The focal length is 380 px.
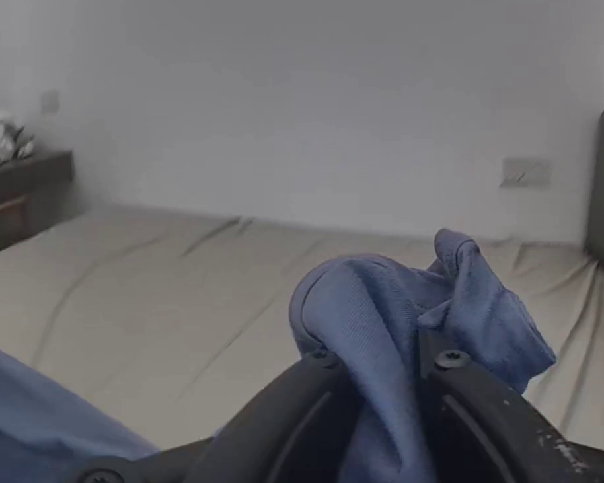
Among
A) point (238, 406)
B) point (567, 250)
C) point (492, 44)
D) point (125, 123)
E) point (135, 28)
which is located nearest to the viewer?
point (238, 406)

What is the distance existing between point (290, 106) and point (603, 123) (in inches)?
41.52

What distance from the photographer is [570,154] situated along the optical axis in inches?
39.12

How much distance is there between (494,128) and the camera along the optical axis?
105.0 centimetres

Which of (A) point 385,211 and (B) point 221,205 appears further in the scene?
(B) point 221,205

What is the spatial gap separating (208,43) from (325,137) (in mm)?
570

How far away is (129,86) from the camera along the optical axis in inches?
55.72

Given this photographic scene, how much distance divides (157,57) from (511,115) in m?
1.344

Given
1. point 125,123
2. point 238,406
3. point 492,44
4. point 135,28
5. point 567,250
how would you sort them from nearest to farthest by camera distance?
point 238,406
point 492,44
point 567,250
point 135,28
point 125,123

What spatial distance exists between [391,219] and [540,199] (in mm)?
528

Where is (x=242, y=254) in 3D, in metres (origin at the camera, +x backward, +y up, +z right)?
(-1.171, -0.041, -0.184)

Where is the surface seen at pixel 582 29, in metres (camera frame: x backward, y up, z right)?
(-0.823, 0.670, 0.879)

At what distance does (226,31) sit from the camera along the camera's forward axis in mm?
1206

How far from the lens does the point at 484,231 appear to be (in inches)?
46.76

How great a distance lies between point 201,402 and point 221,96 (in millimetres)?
1053

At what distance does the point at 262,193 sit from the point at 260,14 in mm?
642

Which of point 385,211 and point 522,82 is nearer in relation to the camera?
point 522,82

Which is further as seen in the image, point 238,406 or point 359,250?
point 359,250

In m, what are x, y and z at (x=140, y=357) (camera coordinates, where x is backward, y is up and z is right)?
(-0.716, -0.239, -0.333)

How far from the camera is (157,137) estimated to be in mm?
1449

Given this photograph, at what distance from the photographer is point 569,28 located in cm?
83.7

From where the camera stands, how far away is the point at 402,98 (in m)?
1.109

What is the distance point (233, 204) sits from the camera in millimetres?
1441
